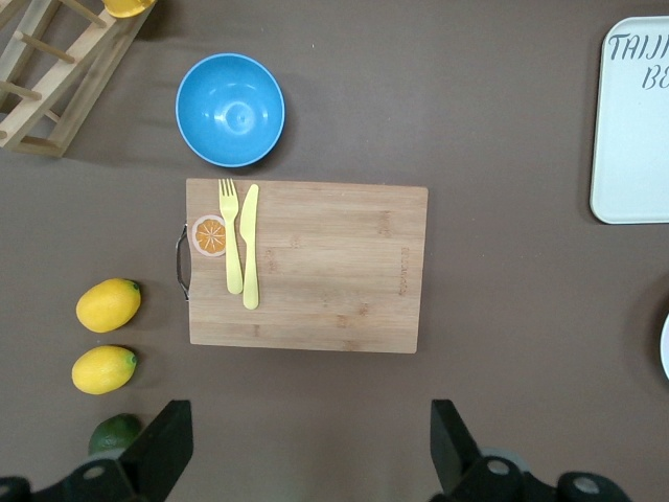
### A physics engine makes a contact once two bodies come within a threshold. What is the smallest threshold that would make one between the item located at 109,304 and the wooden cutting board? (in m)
0.064

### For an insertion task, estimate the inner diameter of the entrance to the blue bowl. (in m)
0.124

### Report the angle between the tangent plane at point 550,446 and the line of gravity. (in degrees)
90

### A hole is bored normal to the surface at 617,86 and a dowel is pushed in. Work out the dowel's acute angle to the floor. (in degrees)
89

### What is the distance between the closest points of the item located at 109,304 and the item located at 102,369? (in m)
0.031

